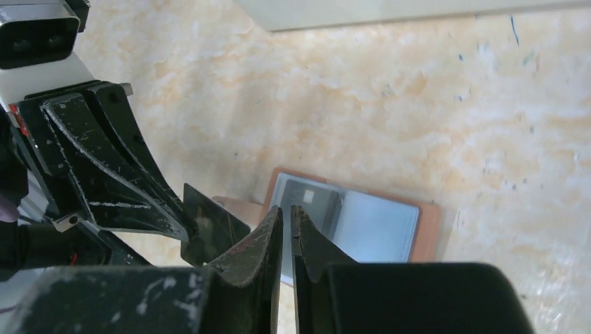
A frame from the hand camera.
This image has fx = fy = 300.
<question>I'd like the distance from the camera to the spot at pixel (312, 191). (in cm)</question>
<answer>About 27.3 centimeters from the camera.</answer>
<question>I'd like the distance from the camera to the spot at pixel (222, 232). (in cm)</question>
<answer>About 19.5 centimeters from the camera.</answer>
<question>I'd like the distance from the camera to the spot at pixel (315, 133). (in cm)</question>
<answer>About 29.3 centimeters from the camera.</answer>
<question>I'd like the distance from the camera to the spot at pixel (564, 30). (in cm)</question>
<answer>About 21.0 centimeters from the camera.</answer>
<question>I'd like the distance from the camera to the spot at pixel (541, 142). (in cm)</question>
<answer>About 20.7 centimeters from the camera.</answer>
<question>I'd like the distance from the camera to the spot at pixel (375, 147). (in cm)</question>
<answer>About 26.3 centimeters from the camera.</answer>
